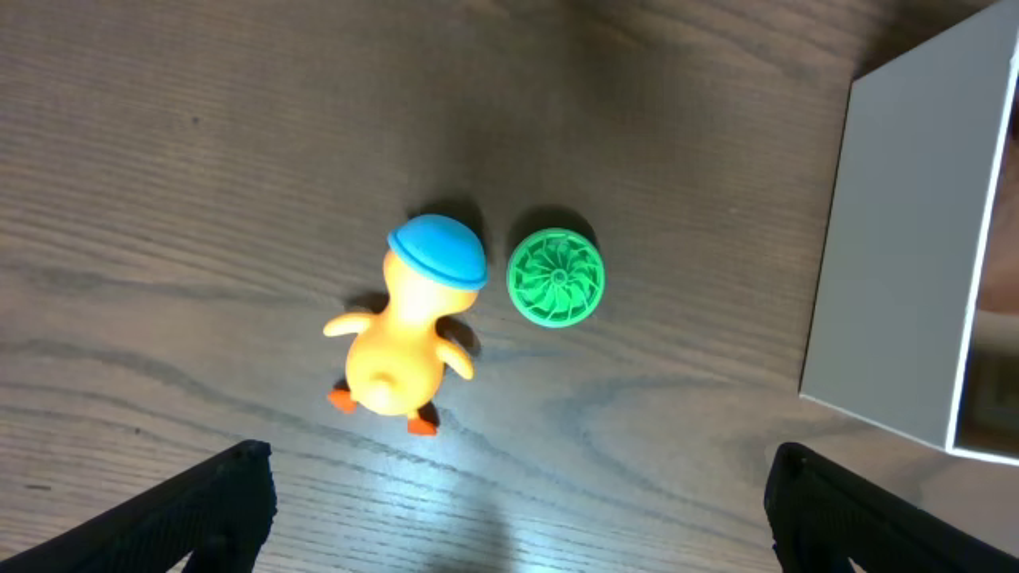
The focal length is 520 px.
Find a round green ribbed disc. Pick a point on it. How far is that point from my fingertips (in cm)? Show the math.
Where the fingertips would meet: pixel (508, 470), depth: about 9.5 cm
Round green ribbed disc: pixel (558, 268), depth: about 26.8 cm
Forward = object depth - fingertip depth = 26.8 - 9.5 = 17.3 cm
Right of the fingertips: about 2.4 cm
Down from the fingertips: about -4.4 cm
Total distance = sqrt(forward^2 + right^2 + down^2) = sqrt(17.3^2 + 2.4^2 + (-4.4)^2) = 18.0 cm
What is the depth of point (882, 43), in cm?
29.9
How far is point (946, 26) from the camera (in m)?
0.300
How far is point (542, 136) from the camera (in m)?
0.294
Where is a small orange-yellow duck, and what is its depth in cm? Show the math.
Location: (402, 355)
Opposite edges: (363, 405), (474, 236)
Size in pixels = sqrt((474 - 363)^2 + (405 - 236)^2) = 202 px
True size: about 9.9 cm
Depth = focal length * true size / size in pixels = 520 * 9.9 / 202 = 25.5 cm
